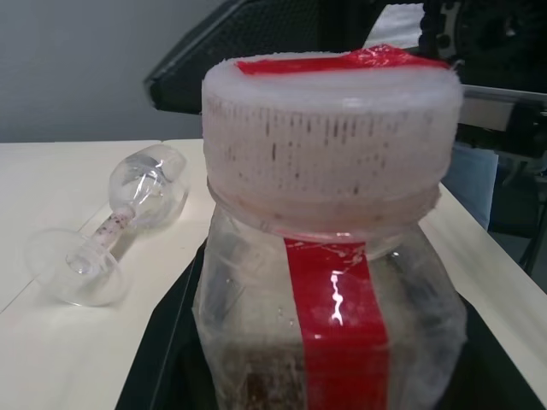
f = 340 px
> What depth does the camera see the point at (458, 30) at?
About 4.1 inches.
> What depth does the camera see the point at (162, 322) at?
About 2.5 inches.
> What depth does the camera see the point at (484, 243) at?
About 12.4 inches.
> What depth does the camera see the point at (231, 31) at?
About 2.8 inches.
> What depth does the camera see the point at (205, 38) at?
About 2.8 inches.
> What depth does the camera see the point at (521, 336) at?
About 8.8 inches.
